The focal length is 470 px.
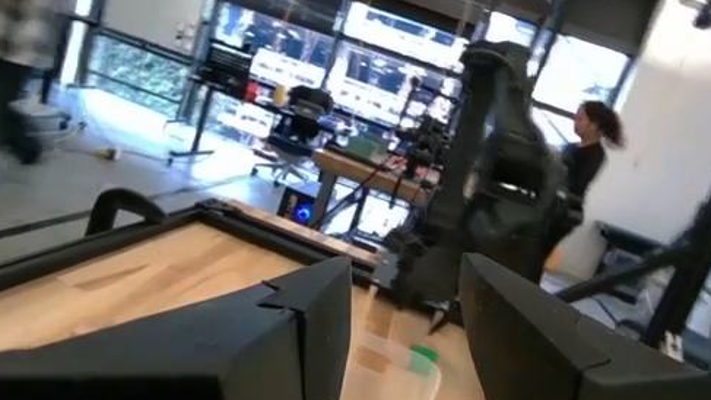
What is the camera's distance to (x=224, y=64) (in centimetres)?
416.0

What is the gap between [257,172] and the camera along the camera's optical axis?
437.5 cm

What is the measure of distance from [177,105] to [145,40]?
69.3 centimetres

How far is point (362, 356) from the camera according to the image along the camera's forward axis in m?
0.549

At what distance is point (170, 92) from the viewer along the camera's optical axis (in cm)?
449.8

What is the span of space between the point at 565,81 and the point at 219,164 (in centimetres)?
325.0

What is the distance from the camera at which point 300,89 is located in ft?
12.295

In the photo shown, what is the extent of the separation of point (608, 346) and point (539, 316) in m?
0.012

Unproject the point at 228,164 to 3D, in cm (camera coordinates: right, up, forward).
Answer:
(-118.1, 33.4, 441.0)

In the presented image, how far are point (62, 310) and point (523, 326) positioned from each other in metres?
0.488

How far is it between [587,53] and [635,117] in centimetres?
75.0

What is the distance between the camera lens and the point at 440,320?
0.709 metres

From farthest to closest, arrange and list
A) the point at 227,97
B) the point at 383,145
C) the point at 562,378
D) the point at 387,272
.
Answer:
the point at 227,97, the point at 383,145, the point at 387,272, the point at 562,378

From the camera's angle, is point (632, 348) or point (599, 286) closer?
point (632, 348)

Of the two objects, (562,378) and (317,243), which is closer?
(562,378)

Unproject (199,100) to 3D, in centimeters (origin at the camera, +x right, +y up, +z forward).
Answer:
(-143.7, 92.1, 434.9)

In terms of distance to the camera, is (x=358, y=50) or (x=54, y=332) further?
(x=358, y=50)

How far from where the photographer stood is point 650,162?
3922mm

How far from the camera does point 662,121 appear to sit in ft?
12.798

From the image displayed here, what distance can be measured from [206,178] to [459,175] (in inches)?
135.83

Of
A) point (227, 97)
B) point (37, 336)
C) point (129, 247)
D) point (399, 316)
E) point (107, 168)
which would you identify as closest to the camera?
point (37, 336)

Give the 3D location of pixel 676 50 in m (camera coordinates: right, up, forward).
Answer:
(2.715, 1.266, 3.902)

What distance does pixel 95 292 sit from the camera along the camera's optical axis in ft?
1.608
